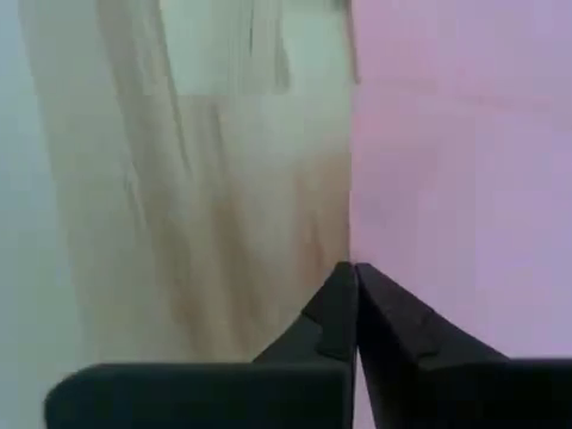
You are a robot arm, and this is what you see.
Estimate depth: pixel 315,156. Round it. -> 6 in.
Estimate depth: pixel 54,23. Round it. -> 6 in.
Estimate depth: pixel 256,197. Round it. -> 6 in.
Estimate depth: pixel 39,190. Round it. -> 5 in.
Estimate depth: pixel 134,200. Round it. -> 6 in.
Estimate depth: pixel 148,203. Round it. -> 6 in.
